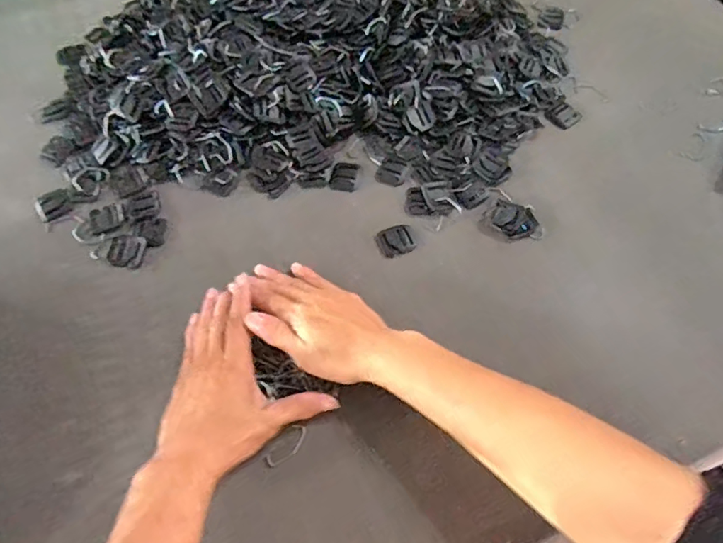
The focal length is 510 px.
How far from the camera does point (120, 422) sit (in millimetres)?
423

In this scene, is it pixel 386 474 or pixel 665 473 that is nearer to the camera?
pixel 665 473

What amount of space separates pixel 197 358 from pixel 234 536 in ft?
0.432

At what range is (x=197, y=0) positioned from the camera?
2.021 feet

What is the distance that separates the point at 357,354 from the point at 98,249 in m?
0.282

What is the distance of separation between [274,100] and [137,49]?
18.0cm

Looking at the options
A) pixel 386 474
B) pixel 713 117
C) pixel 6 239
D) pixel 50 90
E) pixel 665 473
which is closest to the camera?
pixel 665 473

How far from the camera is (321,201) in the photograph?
1.691 feet

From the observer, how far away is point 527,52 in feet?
1.964

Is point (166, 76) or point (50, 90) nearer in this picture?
point (166, 76)

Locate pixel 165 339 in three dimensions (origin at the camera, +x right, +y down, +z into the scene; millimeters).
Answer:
(-172, 60, 462)

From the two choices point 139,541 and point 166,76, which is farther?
point 166,76

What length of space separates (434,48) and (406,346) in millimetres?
364

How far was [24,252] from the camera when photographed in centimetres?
49.8

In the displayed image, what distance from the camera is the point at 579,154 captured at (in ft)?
1.789

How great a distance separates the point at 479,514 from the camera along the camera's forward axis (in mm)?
368

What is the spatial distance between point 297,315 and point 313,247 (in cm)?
10.3

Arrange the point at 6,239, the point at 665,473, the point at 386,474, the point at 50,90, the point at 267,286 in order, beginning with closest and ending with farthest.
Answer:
the point at 665,473 < the point at 386,474 < the point at 267,286 < the point at 6,239 < the point at 50,90

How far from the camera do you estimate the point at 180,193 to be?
52.7cm

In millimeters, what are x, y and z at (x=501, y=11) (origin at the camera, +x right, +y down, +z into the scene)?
(177, -327, 632)

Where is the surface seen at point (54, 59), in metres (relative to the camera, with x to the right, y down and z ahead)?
(-0.373, -0.258, 0.648)

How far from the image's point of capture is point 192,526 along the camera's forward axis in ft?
1.097

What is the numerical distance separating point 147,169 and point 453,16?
379mm
